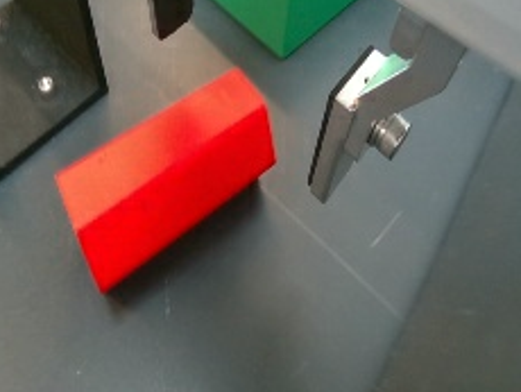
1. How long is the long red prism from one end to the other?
3.9 in.
